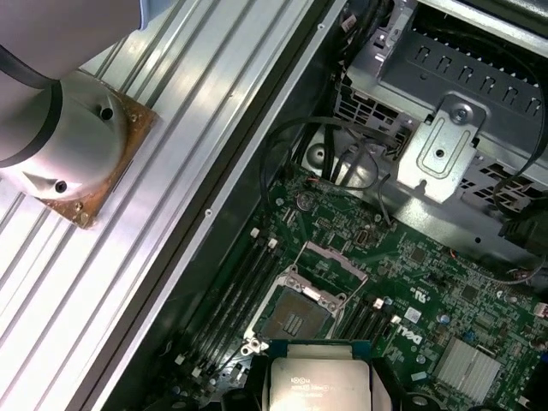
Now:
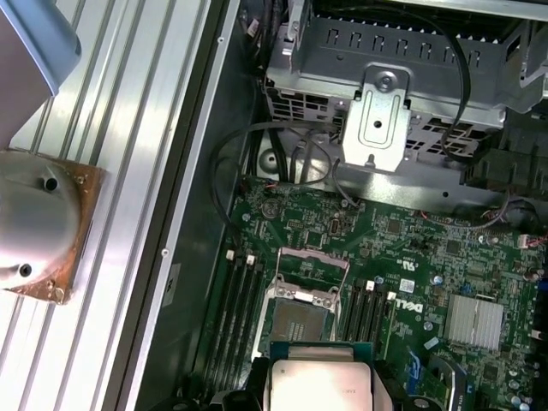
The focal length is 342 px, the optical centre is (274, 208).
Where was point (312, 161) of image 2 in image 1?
[359, 168]
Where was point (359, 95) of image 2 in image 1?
[430, 119]
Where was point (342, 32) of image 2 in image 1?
[432, 53]
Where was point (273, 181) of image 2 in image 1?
[316, 176]
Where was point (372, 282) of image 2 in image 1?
[381, 301]
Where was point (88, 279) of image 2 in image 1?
[113, 213]
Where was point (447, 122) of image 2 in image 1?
[508, 172]
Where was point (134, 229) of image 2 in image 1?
[170, 180]
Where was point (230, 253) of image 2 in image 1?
[256, 230]
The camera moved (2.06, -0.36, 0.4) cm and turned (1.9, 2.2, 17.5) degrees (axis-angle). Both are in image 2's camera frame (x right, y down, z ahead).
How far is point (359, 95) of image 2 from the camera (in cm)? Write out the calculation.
Match in image 1: (430, 119)
Lens distortion: small
Without the rotation = (430, 119) rotated by (-1.9, -2.2, -17.5) degrees = (382, 92)
Parallax in x = 382 - 359 = 23 px
Pixels from centre = 382 - 274 = 108 px
Depth = (focal length · move right - pixels from centre · move ahead) / parallax = (342 · 2.06 - 108 · 0.4) / 23 = (704.52 - 43.2) / 23 = 661.32 / 23 = 28.8 cm
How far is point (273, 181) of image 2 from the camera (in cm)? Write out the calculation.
Match in image 1: (316, 176)
Lens distortion: small
Without the rotation = (316, 176) rotated by (-1.9, -2.2, -17.5) degrees = (293, 178)
Parallax in x = 293 - 273 = 20 px
Pixels from centre = 293 - 274 = 19 px
Depth = (focal length · move right - pixels from centre · move ahead) / parallax = (342 · 2.06 - 19 · 0.4) / 20 = (704.52 - 7.6) / 20 = 696.92 / 20 = 34.8 cm
